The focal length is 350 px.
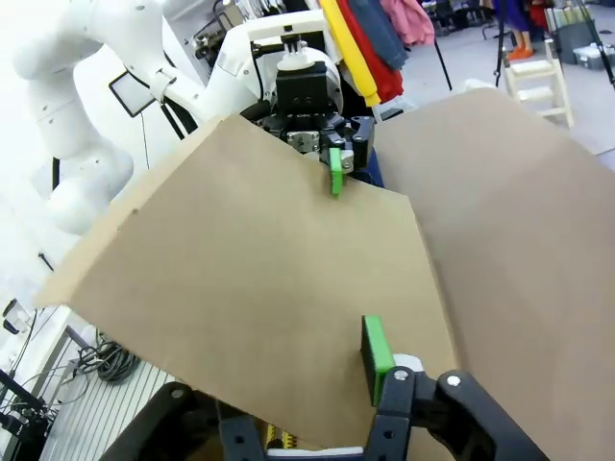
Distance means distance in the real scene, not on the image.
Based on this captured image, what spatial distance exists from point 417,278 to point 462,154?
335mm

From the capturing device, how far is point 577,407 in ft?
0.56

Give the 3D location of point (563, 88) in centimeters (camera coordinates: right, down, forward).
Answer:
(159.8, -92.7, 161.4)

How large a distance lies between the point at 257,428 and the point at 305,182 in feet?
0.61

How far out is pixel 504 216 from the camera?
13.83 inches

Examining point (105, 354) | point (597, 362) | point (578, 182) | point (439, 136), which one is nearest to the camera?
point (597, 362)

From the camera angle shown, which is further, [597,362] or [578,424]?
[597,362]

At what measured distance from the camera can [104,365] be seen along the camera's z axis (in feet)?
2.25

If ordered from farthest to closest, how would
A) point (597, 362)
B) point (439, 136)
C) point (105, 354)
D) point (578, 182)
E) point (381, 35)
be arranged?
point (381, 35)
point (105, 354)
point (439, 136)
point (578, 182)
point (597, 362)

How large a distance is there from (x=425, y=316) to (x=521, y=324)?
0.376 ft

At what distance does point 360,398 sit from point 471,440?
0.06m

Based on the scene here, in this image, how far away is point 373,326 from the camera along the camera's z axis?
0.14 m

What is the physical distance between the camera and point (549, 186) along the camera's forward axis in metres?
0.35

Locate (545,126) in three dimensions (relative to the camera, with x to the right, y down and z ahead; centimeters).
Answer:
(37.5, -17.5, 44.1)

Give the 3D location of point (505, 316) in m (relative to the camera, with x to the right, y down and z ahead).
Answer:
(0.171, 0.069, 0.263)

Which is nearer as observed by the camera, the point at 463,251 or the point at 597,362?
the point at 597,362

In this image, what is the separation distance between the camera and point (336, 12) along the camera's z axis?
4.481ft

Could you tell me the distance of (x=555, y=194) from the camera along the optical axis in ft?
1.09

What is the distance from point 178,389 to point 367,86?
64.24 inches

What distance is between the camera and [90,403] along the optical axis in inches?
24.98

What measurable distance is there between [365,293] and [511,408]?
14.8 cm

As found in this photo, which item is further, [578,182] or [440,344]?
[578,182]

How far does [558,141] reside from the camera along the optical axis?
15.64 inches
